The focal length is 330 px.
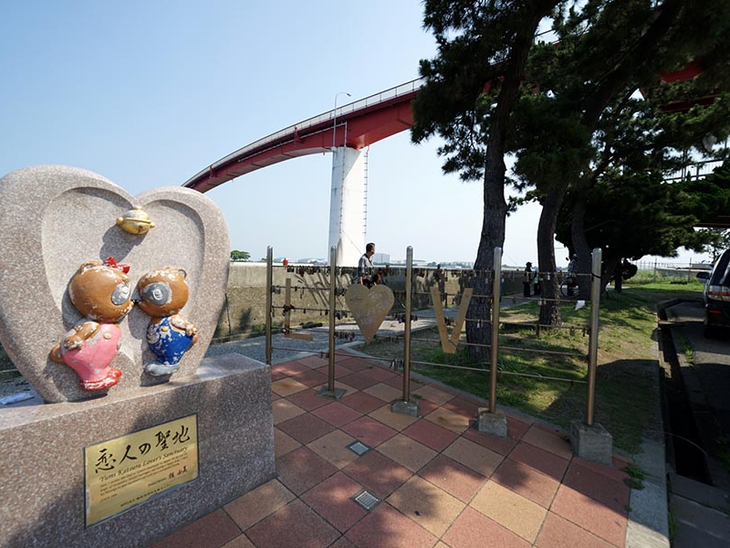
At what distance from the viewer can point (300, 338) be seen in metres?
4.06

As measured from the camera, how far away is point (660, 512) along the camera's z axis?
8.10 ft

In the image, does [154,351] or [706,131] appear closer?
[154,351]

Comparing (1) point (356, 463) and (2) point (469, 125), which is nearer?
(1) point (356, 463)

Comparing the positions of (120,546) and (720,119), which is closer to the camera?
(120,546)

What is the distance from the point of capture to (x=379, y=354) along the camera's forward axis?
5776 mm

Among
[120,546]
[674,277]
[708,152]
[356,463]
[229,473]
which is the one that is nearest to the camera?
[120,546]

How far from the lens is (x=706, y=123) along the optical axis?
31.2 feet

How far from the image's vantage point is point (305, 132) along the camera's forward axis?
1551 centimetres

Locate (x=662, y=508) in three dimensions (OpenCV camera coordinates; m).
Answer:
(2.17, 1.72, 2.52)

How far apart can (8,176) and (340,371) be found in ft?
13.2

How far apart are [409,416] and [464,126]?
580cm

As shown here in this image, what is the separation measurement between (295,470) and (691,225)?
16.8 m

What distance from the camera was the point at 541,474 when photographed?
2.75 meters

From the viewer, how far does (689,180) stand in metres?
13.5

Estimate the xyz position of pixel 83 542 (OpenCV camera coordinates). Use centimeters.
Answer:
(-148, 141, 163)

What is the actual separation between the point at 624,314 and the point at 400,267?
11.5m

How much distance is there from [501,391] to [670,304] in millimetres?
17498

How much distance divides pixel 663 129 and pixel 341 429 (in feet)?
41.9

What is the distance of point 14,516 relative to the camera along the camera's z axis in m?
1.44

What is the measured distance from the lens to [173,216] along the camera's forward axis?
2240 millimetres

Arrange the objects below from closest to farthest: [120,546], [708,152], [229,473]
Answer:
1. [120,546]
2. [229,473]
3. [708,152]

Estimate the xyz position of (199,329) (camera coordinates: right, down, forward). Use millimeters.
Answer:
(-1211, 402, 2300)
